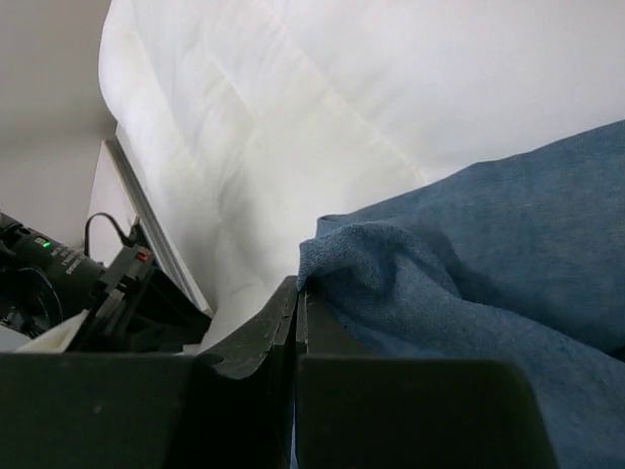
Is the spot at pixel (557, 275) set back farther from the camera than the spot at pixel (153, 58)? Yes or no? no
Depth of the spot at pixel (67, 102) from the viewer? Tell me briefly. 0.65 m, roughly.
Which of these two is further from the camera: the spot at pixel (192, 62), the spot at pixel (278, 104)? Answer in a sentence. That's the spot at pixel (192, 62).
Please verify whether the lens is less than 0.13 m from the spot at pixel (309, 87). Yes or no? no
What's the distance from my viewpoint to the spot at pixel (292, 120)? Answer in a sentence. I'd say 0.24 m.
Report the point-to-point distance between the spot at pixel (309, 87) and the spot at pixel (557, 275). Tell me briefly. approx 0.16 m
